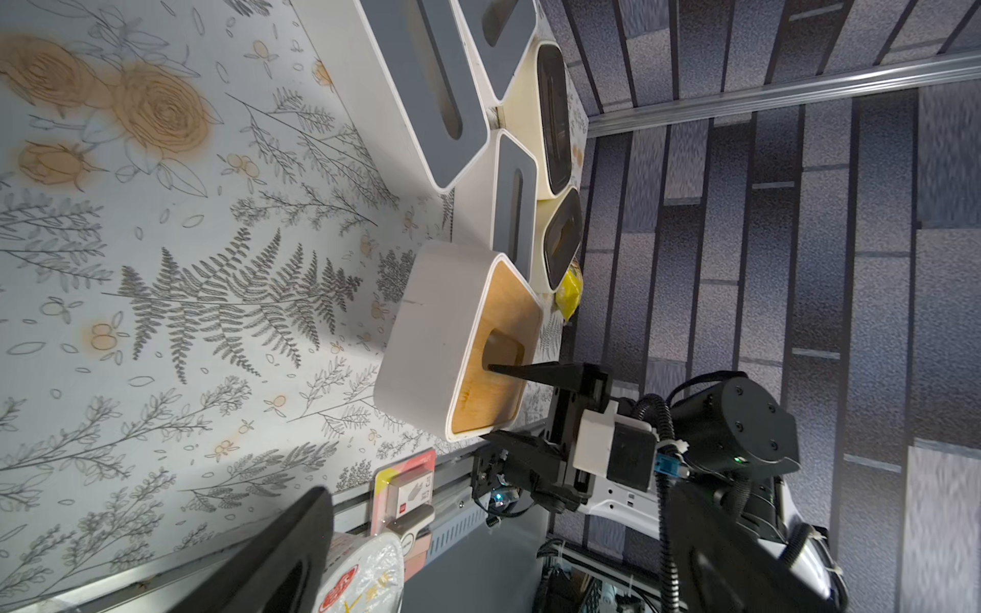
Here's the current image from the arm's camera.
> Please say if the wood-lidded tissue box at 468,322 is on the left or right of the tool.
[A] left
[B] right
[A]
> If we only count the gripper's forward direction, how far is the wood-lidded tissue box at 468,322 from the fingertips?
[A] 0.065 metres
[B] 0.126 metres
[B]
